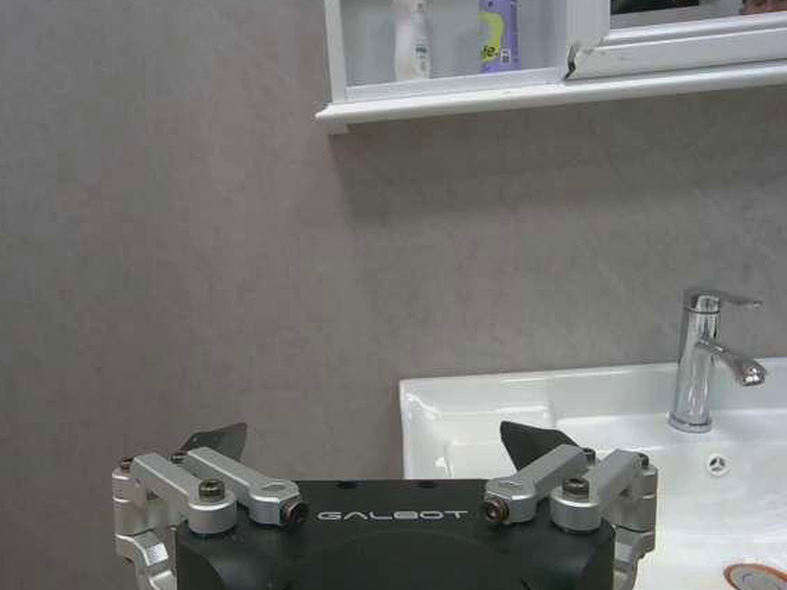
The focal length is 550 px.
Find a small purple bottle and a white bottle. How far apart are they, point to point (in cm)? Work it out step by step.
Small purple bottle: at (500, 2), depth ≈ 64.3 cm
White bottle: at (410, 3), depth ≈ 65.5 cm
Offset in the image plane ≈ 10.6 cm
Depth offset = 65.5 − 64.3 = 1.2 cm
Straight-line distance = √(offset in the image plane² + depth offset²) = √(10.6² + 1.2²) = 10.7 cm
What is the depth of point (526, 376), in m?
0.798
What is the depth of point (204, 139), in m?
0.779
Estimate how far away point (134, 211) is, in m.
0.807
